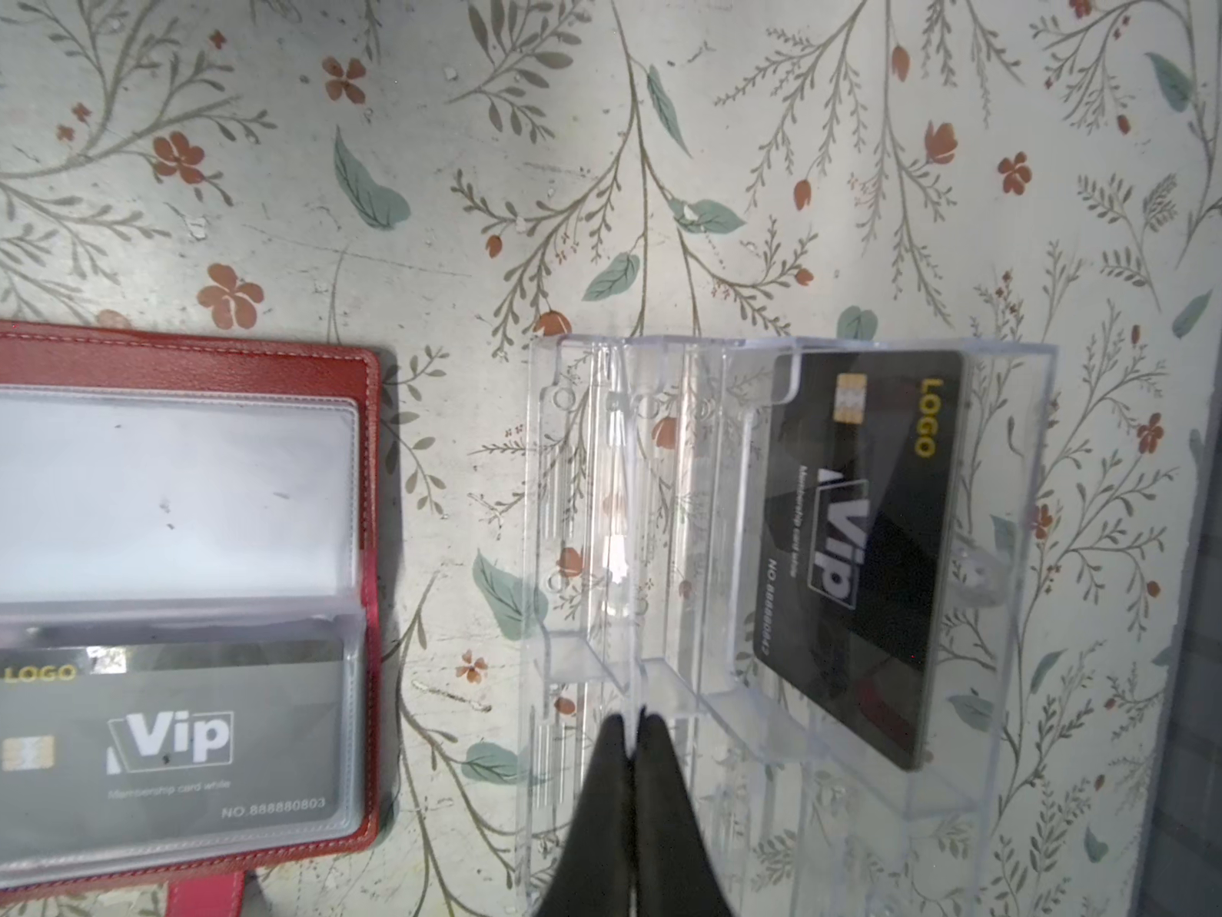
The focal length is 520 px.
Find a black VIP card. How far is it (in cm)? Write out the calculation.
Pixel: (137, 744)
Endpoints: (158, 643), (165, 843)
Span in the image = √((165 - 158)² + (843 - 643)²) = 200 px
Real span ≈ 5.6 cm
Distance = focal length · real span / span in the image = 520 · 5.6 / 200 = 14.6 cm
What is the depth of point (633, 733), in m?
0.088
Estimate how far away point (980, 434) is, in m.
0.230
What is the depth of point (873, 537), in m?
0.125
